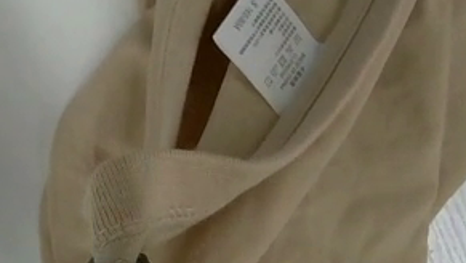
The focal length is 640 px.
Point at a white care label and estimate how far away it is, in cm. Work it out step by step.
Pixel: (263, 37)
Opposite edges: (236, 5), (303, 80)
Span in pixels = sqrt((303 - 236)^2 + (80 - 5)^2) = 101 px
True span: about 3.2 cm
Depth = focal length * true span / span in pixels = 640 * 3.2 / 101 = 20.3 cm
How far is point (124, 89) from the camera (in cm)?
26.6
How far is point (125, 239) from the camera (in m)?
0.142
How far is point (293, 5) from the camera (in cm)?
20.5
